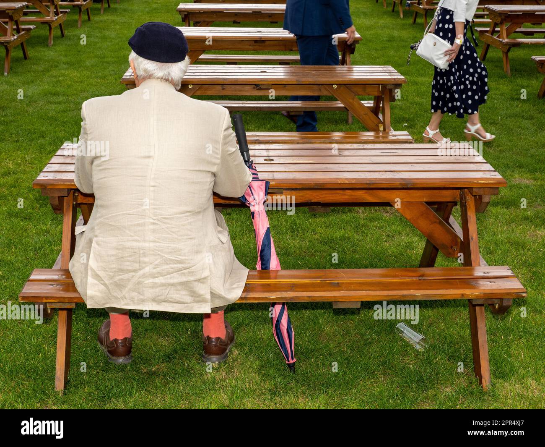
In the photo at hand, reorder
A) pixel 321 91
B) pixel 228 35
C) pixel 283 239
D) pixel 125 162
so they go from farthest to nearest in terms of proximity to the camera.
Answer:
1. pixel 228 35
2. pixel 321 91
3. pixel 283 239
4. pixel 125 162

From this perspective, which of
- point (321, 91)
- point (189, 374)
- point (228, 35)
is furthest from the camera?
point (228, 35)

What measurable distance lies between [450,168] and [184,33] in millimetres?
4843

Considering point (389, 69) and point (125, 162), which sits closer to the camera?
point (125, 162)

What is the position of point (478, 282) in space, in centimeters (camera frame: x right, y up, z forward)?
(105, -30, 301)

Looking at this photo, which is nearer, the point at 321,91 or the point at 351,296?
the point at 351,296

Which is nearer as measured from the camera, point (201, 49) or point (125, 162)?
point (125, 162)

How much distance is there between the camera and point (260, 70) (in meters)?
5.93

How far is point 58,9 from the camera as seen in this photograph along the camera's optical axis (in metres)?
11.5

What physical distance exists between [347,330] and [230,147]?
4.99 ft

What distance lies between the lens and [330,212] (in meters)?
5.06

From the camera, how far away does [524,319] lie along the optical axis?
3.69 meters

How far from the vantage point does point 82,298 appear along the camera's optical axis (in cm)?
282

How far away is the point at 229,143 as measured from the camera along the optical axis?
267 cm

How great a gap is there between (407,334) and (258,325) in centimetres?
90

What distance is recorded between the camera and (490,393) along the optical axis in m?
3.12

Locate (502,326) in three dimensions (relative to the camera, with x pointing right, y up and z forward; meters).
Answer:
(1.41, -0.63, 3.64)

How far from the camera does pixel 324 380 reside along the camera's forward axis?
3197 mm

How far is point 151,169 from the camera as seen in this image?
2518 millimetres

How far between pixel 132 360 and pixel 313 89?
10.9 ft

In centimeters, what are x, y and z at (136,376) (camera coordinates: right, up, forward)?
(-73, -82, 318)

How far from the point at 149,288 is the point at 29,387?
0.97 meters

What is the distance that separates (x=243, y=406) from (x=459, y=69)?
454 cm
